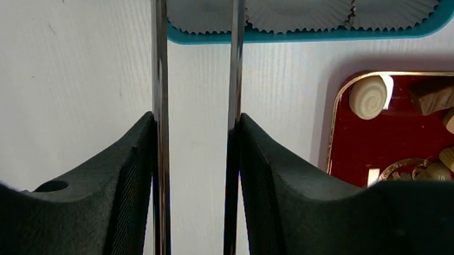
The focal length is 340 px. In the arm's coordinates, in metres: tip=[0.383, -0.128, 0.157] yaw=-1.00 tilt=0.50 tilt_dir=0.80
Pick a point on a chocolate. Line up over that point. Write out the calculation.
Chocolate: pixel (438, 94)
Spot straight below the gripper: (218, 37)
Offset right in the picture ≈ 0.170 m
Offset up in the picture ≈ -0.034 m
Picture right, in the arm's axes = (cos(yaw), sin(yaw)) = (cos(-1.00), sin(-1.00)) = (0.540, -0.841)
Picture up, in the arm's axes = (-sin(yaw), cos(yaw)) = (0.841, 0.540)
Move = offset right × picture right + offset up × picture up = 0.170 × (0.540, -0.841) + (-0.034) × (0.841, 0.540) = (0.063, -0.161) m
Goal = tip + move = (0.383, -0.128) + (0.063, -0.161) = (0.446, -0.289) m
Distance to move = √(0.063² + (-0.161)²) = 0.173 m
Lined up already (within 0.02 m)? 0.173 ≥ 0.02, so no
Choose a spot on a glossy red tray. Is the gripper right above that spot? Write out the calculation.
Glossy red tray: pixel (363, 146)
Spot straight below the gripper: (218, 37)
Offset right in the picture ≈ 0.131 m
Offset up in the picture ≈ -0.095 m
Picture right, in the arm's axes = (cos(yaw), sin(yaw)) = (cos(-1.00), sin(-1.00)) = (0.540, -0.841)
Picture up, in the arm's axes = (-sin(yaw), cos(yaw)) = (0.841, 0.540)
Move = offset right × picture right + offset up × picture up = 0.131 × (0.540, -0.841) + (-0.095) × (0.841, 0.540) = (-0.009, -0.161) m
Goal = tip + move = (0.383, -0.128) + (-0.009, -0.161) = (0.374, -0.289) m
Distance to move = √((-0.009)² + (-0.161)²) = 0.161 m
Lined up (within 0.02 m)? 0.161 ≥ 0.02, so no
